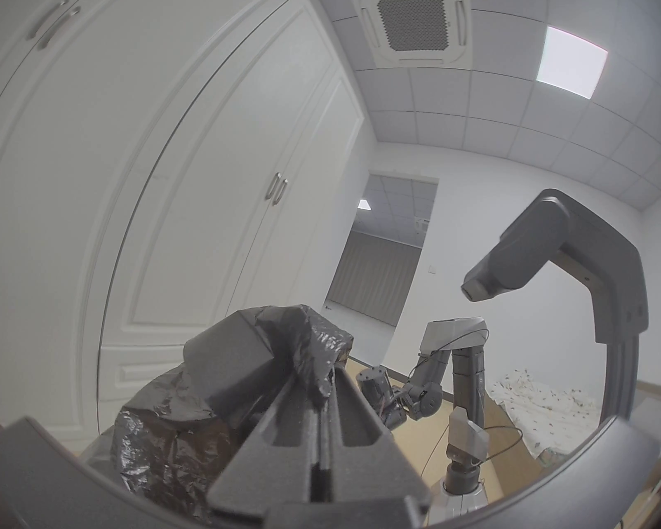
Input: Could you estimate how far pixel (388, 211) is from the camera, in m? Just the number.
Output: 5.01
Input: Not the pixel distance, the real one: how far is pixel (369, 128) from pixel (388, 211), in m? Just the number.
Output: 2.68
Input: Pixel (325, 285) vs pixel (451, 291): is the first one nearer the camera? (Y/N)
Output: N
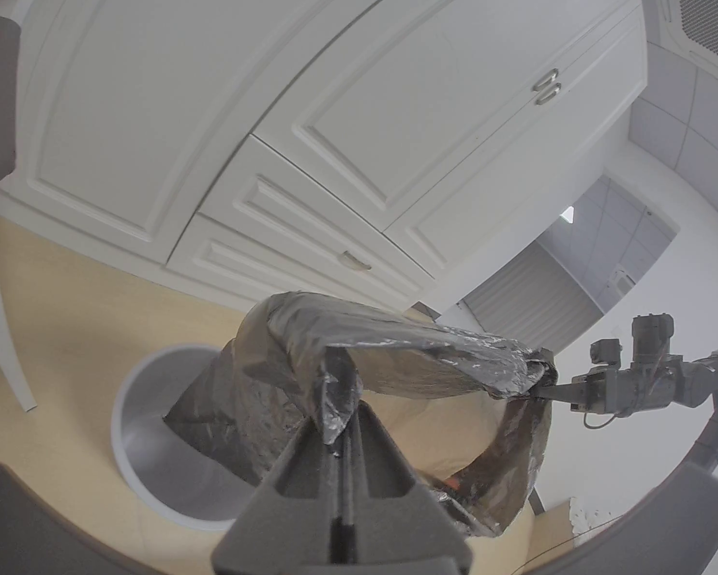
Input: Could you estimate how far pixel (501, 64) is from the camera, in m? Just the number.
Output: 0.38
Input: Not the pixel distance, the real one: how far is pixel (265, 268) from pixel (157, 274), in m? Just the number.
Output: 0.27
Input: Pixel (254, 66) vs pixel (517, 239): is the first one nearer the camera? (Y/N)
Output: Y
